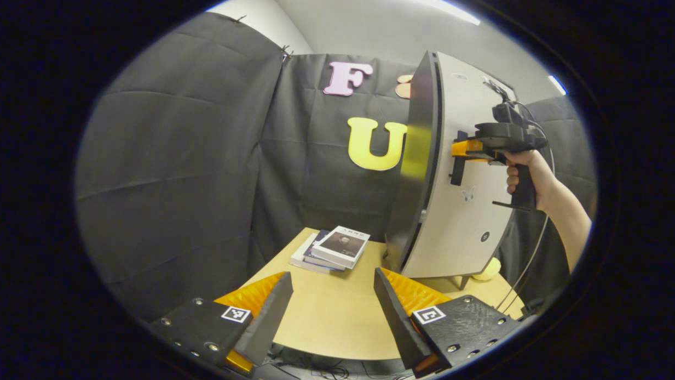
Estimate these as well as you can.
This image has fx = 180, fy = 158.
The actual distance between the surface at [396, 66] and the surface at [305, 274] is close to 149.9 centimeters.
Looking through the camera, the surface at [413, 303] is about 8.2 centimeters away.
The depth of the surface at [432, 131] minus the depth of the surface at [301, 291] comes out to -10.8 centimeters.
